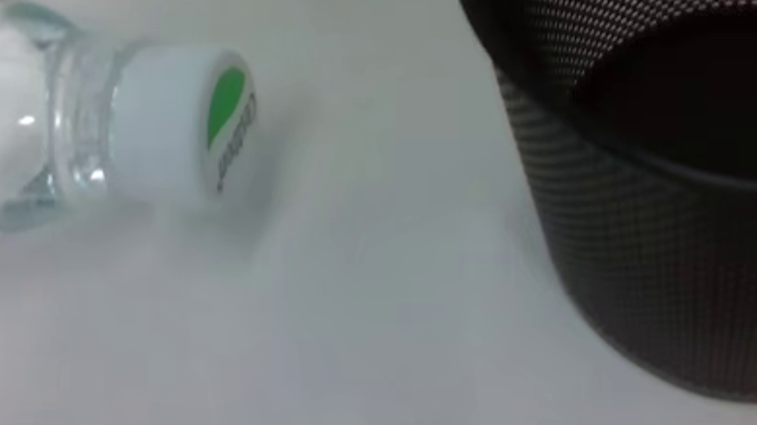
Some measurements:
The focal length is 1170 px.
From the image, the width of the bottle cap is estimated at 1.1 inches.
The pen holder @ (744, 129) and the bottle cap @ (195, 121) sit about 4.3 inches from each other.
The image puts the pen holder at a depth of 9.3 inches.
